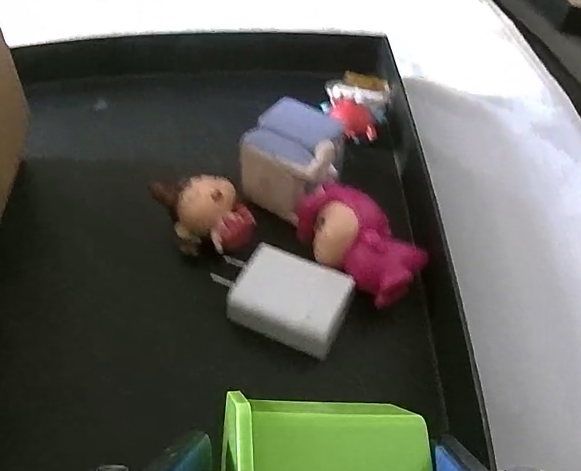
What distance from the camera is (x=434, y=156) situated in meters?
0.323

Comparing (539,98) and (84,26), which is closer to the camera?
(539,98)

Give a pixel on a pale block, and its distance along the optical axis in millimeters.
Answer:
[287, 151], 266 millimeters

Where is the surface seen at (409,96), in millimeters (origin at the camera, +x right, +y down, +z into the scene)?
(74, -89, 365)

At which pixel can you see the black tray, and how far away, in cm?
(112, 334), 24.0 cm

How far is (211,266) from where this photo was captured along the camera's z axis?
266 millimetres

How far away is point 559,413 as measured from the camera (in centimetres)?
21.8

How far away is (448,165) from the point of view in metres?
0.318

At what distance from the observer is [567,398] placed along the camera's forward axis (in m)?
0.222

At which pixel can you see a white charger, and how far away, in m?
(291, 310), 0.233 m

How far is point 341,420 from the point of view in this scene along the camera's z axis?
115 millimetres

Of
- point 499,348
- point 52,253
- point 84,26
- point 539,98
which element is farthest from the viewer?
point 84,26

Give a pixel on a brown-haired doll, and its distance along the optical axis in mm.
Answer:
[207,214], 262 mm

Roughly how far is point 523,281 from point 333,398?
4.32 inches

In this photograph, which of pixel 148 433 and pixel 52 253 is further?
pixel 52 253

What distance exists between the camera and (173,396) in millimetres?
222

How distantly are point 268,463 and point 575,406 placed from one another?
6.64 inches

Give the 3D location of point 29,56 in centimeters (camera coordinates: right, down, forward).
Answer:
(-17.1, -12.1, 35.3)

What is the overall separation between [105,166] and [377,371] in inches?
7.15

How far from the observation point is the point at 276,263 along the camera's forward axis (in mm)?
249

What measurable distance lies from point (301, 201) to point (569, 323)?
13.5 centimetres

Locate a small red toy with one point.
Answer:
[355,111]
